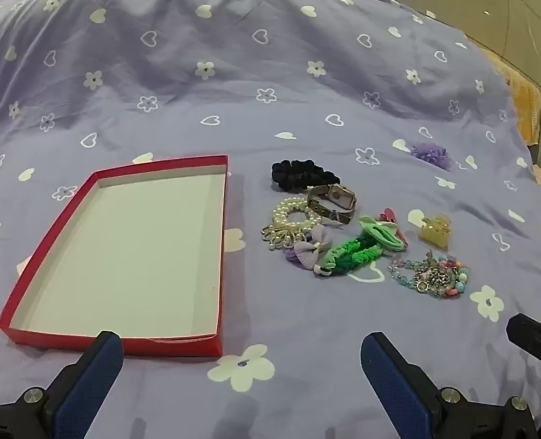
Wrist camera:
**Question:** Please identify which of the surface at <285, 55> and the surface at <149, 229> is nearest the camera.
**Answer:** the surface at <149, 229>

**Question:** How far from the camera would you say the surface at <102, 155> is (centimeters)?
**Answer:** 44.2 centimeters

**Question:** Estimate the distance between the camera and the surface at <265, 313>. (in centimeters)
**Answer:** 21.9 centimeters

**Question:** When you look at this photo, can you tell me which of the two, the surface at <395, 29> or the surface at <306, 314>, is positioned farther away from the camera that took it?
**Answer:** the surface at <395, 29>

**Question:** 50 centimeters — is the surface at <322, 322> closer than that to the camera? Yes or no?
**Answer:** yes

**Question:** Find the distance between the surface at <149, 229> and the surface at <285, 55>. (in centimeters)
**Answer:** 49.9 centimeters

